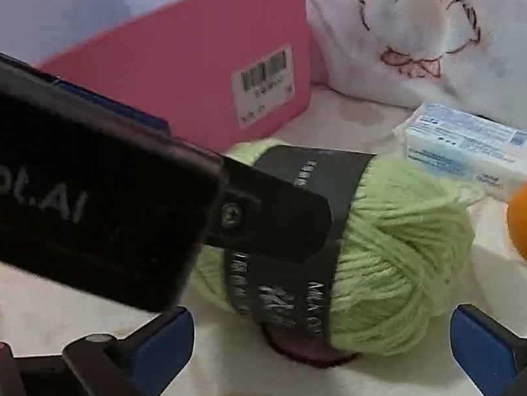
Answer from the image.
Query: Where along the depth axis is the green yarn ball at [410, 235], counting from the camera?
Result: ~0.166 m
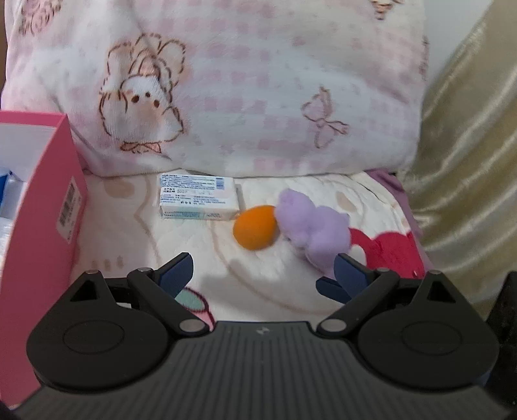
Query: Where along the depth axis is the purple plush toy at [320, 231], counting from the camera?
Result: ~0.244 m
